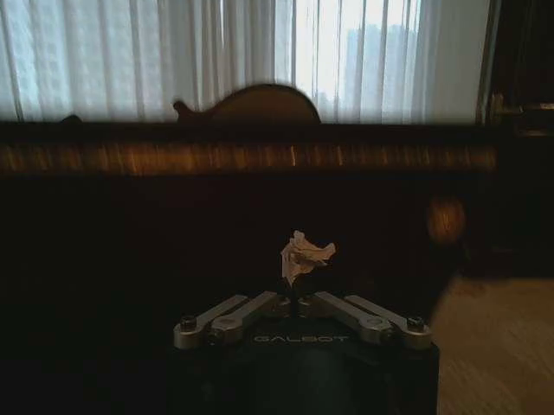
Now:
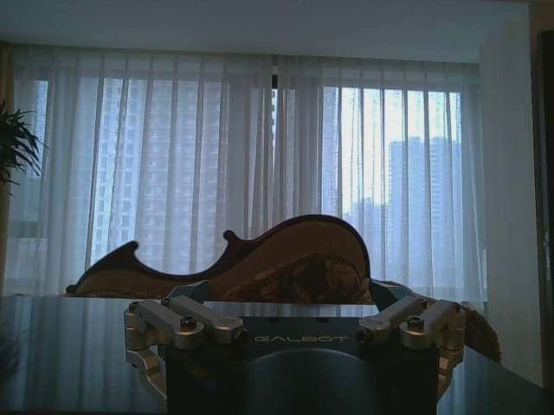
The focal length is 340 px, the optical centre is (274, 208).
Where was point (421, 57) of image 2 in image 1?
out of view
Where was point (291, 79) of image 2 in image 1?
out of view
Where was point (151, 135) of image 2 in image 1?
out of view
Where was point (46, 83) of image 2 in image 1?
out of view
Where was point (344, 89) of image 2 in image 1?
out of view
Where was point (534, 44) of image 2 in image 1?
out of view
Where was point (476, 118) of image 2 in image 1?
out of view
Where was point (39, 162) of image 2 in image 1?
out of view
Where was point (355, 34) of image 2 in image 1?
out of view
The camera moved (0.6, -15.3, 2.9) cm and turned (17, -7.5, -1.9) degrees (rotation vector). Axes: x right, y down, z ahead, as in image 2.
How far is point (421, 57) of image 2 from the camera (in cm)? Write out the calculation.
Match in image 1: out of view, so can't triangulate
Depth ≈ 243.1 cm
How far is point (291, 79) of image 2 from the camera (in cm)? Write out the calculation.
Match in image 1: out of view, so can't triangulate
Depth ≈ 266.9 cm
